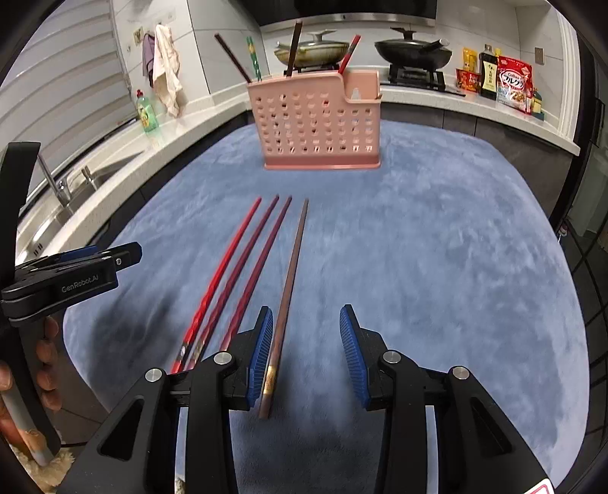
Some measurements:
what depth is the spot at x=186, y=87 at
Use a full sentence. Seen from the camera, the spot at x=186, y=87 lies at a depth of 66.6 cm.
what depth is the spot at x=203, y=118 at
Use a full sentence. Seen from the camera, the spot at x=203, y=118 lies at a depth of 58.3 cm.
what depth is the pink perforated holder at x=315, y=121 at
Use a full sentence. Seen from the camera, the pink perforated holder at x=315, y=121 lies at a depth of 29.0 cm.
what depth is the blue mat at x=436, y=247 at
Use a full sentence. Seen from the camera, the blue mat at x=436, y=247 lies at a depth of 21.2 cm.
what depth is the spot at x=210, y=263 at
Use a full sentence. Seen from the camera, the spot at x=210, y=263 lies at a depth of 23.7 cm.
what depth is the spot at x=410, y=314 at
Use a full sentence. Seen from the camera, the spot at x=410, y=314 lies at a depth of 17.2 cm.
